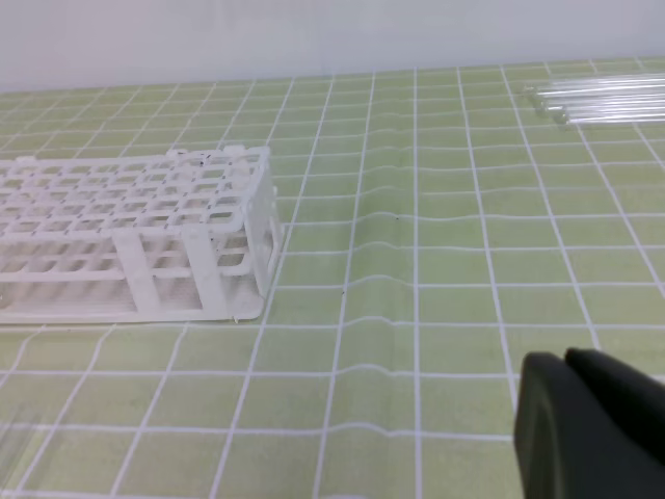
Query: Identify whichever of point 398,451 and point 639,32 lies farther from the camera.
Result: point 639,32
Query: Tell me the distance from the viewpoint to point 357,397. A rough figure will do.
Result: 0.27m
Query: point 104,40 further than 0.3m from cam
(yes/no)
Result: yes
